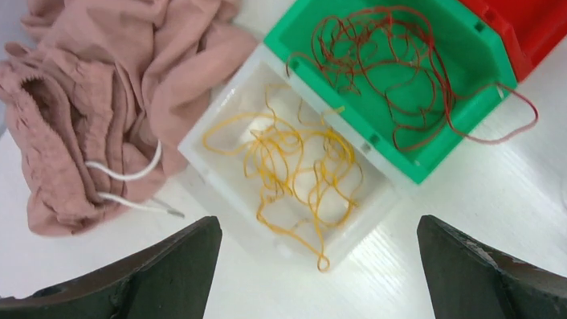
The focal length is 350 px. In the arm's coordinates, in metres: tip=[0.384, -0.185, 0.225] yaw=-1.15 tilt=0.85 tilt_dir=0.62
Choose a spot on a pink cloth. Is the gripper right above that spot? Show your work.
Pink cloth: at (103, 92)
Spot straight below the gripper: (365, 184)
Offset right in the picture ≈ -0.256 m
Offset up in the picture ≈ 0.096 m
Picture right, in the arm's axes = (cos(yaw), sin(yaw)) = (cos(-1.15), sin(-1.15)) = (0.408, -0.913)
Picture up, in the arm's axes = (-sin(yaw), cos(yaw)) = (0.913, 0.408)
Move = offset right · picture right + offset up · picture up = -0.256 · (0.408, -0.913) + 0.096 · (0.913, 0.408) = (-0.017, 0.273) m
New position = tip + move = (0.384, -0.185) + (-0.017, 0.273) = (0.367, 0.088) m
Distance to move = √((-0.017)² + 0.273²) = 0.274 m
Lined up (within 0.02 m)? 0.274 ≥ 0.02, so no
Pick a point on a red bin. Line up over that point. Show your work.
Red bin: at (533, 11)
Spot straight below the gripper: (365, 184)
Offset right in the picture ≈ 0.153 m
Offset up in the picture ≈ 0.157 m
Picture right, in the arm's axes = (cos(yaw), sin(yaw)) = (cos(-1.15), sin(-1.15)) = (0.408, -0.913)
Picture up, in the arm's axes = (-sin(yaw), cos(yaw)) = (0.913, 0.408)
Move = offset right · picture right + offset up · picture up = 0.153 · (0.408, -0.913) + 0.157 · (0.913, 0.408) = (0.206, -0.076) m
New position = tip + move = (0.384, -0.185) + (0.206, -0.076) = (0.590, -0.261) m
Distance to move = √(0.206² + (-0.076)²) = 0.220 m
Already lined up (within 0.02 m)? 0.220 ≥ 0.02, so no
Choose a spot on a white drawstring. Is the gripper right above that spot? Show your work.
White drawstring: at (124, 177)
Spot straight below the gripper: (365, 184)
Offset right in the picture ≈ -0.237 m
Offset up in the picture ≈ 0.010 m
Picture right, in the arm's axes = (cos(yaw), sin(yaw)) = (cos(-1.15), sin(-1.15)) = (0.408, -0.913)
Picture up, in the arm's axes = (-sin(yaw), cos(yaw)) = (0.913, 0.408)
Move = offset right · picture right + offset up · picture up = -0.237 · (0.408, -0.913) + 0.010 · (0.913, 0.408) = (-0.088, 0.220) m
New position = tip + move = (0.384, -0.185) + (-0.088, 0.220) = (0.296, 0.035) m
Distance to move = √((-0.088)² + 0.220²) = 0.237 m
Lined up (within 0.02 m)? 0.237 ≥ 0.02, so no
